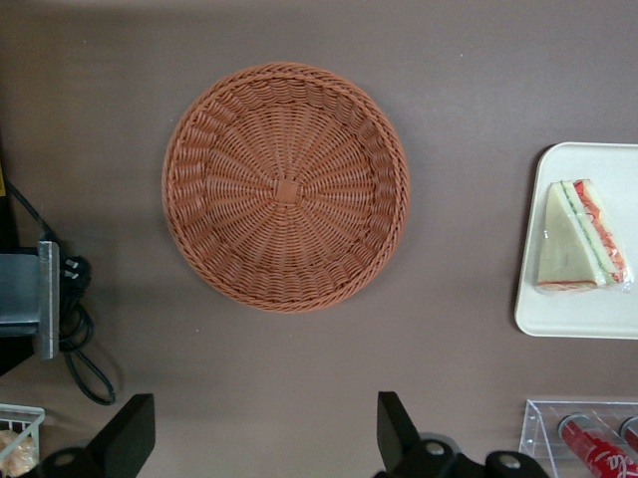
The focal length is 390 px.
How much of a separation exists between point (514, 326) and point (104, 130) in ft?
2.027

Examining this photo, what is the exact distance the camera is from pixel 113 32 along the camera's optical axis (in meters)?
0.470

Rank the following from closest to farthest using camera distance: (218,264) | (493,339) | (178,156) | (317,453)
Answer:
(178,156)
(218,264)
(493,339)
(317,453)

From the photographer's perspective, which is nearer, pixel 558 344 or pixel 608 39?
pixel 608 39

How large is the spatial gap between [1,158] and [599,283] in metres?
0.750

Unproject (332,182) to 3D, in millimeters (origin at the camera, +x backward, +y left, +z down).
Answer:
(-495, -14, -78)

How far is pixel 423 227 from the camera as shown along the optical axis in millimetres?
519

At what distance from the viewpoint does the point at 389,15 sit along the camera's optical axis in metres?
0.462

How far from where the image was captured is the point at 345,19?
1.521ft

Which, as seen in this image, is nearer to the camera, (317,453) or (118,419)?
(118,419)

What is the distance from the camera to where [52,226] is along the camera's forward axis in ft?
1.719

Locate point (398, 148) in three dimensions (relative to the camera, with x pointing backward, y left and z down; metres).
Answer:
(-0.440, -0.087, -0.109)

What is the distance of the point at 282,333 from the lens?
0.555 meters

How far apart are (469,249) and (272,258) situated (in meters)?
0.267

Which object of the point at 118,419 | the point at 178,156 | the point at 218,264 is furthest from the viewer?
the point at 218,264

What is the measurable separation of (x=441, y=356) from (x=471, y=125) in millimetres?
321

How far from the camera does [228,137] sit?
0.482 m

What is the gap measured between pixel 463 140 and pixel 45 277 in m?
0.544

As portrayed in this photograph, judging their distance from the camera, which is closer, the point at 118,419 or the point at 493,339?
the point at 118,419

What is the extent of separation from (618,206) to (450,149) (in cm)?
24.1

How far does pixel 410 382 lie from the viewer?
1.867ft

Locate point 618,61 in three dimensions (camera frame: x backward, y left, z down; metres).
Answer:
(-0.472, -0.363, -0.224)

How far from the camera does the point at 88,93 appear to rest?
1.593 feet
